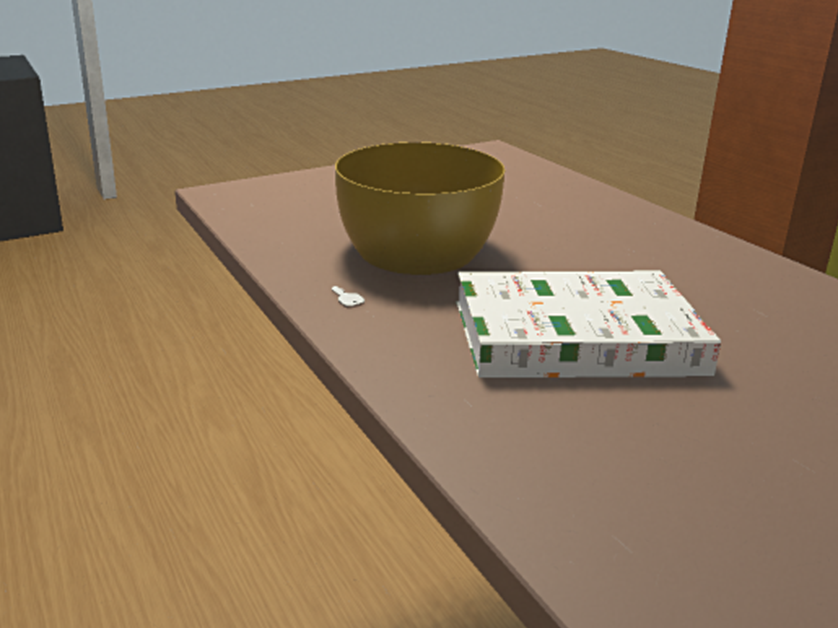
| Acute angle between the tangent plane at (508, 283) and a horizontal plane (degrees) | 0 |
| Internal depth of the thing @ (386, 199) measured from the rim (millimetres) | 90 |
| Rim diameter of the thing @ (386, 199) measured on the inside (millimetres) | 171 |
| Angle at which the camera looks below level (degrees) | 28 |
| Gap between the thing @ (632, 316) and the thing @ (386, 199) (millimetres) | 45 |
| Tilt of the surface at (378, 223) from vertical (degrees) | 8 |
